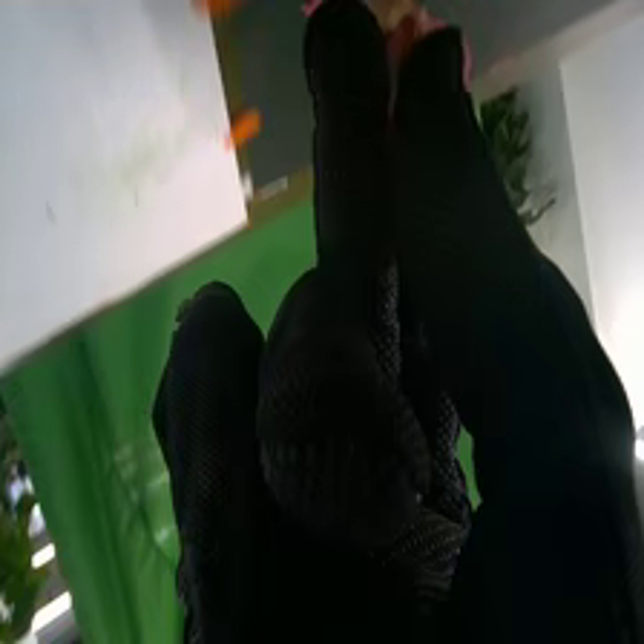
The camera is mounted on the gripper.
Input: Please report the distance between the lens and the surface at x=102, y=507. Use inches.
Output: 50
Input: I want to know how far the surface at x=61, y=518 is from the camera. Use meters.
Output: 1.21
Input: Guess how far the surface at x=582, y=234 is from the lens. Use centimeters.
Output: 242
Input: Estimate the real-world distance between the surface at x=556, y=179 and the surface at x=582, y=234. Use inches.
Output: 12
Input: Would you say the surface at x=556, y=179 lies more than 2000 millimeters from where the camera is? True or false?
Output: true
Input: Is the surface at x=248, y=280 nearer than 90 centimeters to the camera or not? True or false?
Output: false
